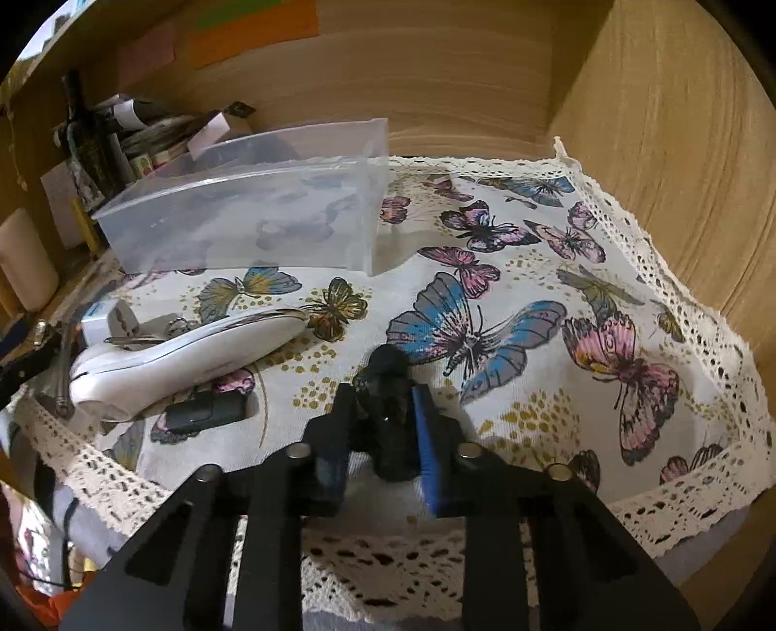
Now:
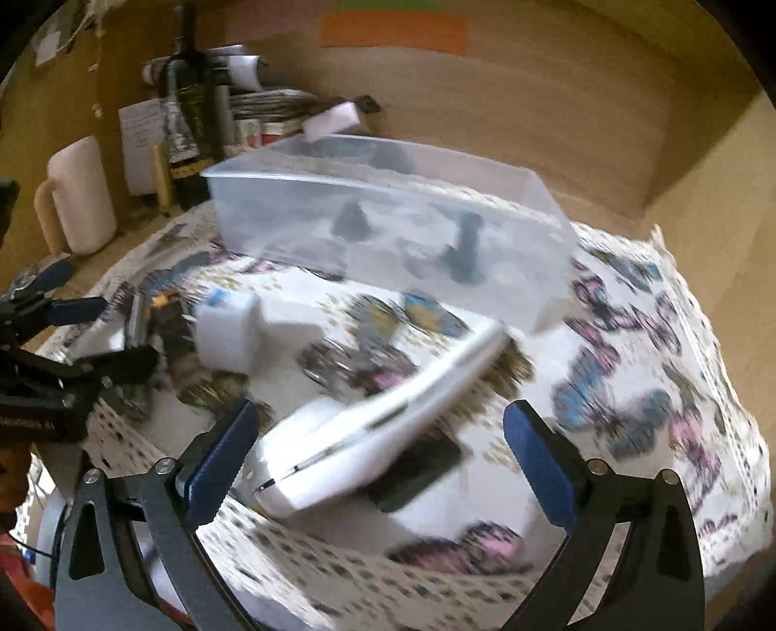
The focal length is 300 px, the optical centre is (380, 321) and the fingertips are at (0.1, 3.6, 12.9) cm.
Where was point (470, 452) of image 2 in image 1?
[273, 396]
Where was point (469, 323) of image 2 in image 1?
[301, 278]
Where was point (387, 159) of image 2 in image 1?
[265, 153]
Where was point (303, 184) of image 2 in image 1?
[167, 197]
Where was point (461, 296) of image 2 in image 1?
[308, 256]
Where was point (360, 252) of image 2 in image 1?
[224, 243]
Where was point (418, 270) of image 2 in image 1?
[269, 243]
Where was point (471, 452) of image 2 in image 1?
[274, 396]
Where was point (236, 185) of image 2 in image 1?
[122, 216]
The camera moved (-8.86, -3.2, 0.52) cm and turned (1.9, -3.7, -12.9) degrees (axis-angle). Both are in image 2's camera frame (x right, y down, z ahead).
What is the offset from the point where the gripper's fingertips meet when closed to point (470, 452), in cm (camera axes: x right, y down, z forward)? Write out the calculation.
In image 1: (273, 396)
Lens distortion: too large to triangulate
Depth ≈ 12.7 cm
Right of the camera ≈ 4.2 cm
Down from the camera ≈ 6.1 cm
Offset = (right, down, depth) - fingertips = (4.2, 6.1, 12.7) - (0.1, 3.6, 12.9) = (4.1, 2.5, -0.2) cm
Is that point where the fingertips would close? no
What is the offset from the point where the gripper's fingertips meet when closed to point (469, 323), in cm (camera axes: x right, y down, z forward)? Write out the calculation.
In image 1: (301, 278)
Lens distortion: small
Without the rotation = (301, 278) rotated by (-1.9, 3.7, 12.9) degrees = (332, 274)
Parallax in x = 332 - 469 = -137 px
Pixels from centre = 332 - 380 = -48 px
Depth = (focal length * move right - pixels from centre * move ahead) / parallax = (300 * (-8.86) - (-48) * 0.52) / (-137) = (-2658 - (-24.96)) / (-137) = -2633.04 / (-137) = 19.2 cm
Right of the camera ≈ 5.9 cm
Down from the camera ≈ 0.1 cm
Offset = (right, down, depth) - fingertips = (5.9, 0.1, 19.2) - (0.1, 3.6, 12.9) = (5.8, -3.5, 6.3) cm
Is that point where the fingertips would close? no
